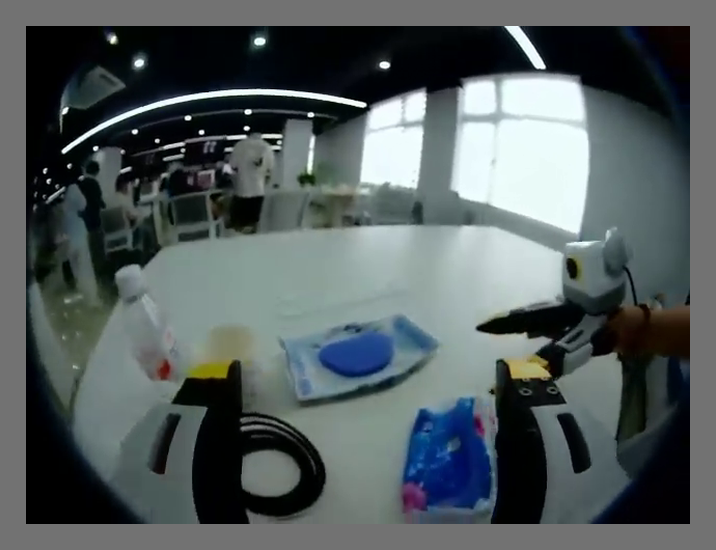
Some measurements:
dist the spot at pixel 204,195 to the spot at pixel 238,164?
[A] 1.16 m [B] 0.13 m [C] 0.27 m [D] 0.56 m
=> D
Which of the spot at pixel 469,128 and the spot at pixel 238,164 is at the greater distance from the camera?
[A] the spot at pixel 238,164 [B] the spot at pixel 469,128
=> B
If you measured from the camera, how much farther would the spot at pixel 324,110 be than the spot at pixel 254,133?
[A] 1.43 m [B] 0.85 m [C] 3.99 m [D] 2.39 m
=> D
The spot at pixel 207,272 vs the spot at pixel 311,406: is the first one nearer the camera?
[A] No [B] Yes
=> A
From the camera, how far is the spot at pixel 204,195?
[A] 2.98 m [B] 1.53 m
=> B
